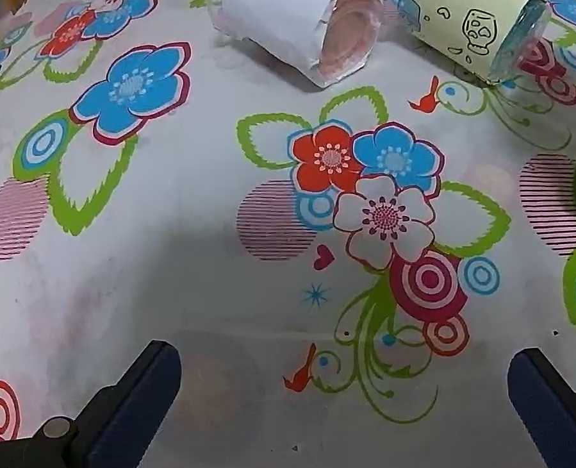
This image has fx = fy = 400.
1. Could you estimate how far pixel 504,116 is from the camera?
17.6 centimetres
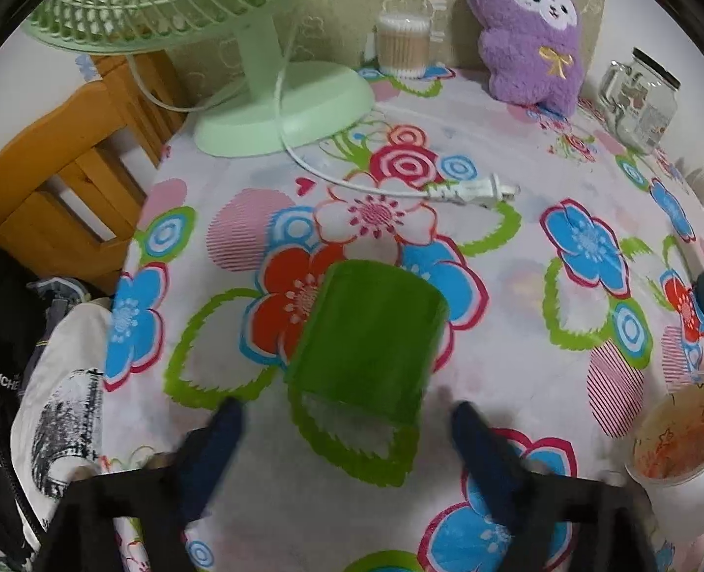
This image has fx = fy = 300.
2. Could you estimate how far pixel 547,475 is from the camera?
5.6 centimetres
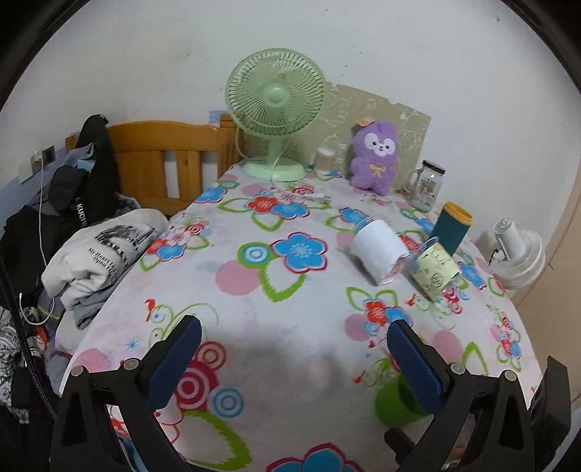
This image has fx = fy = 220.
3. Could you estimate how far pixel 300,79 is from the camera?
35.6 centimetres
